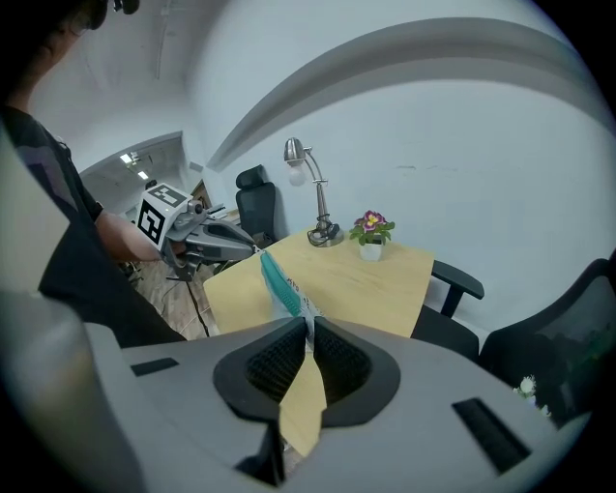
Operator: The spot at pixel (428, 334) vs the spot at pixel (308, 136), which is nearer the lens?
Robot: the spot at pixel (428, 334)
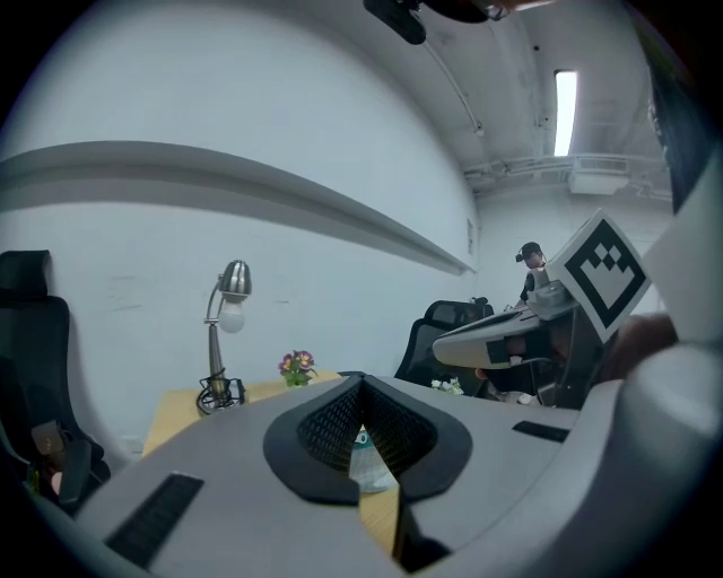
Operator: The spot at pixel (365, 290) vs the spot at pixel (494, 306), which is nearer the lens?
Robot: the spot at pixel (365, 290)
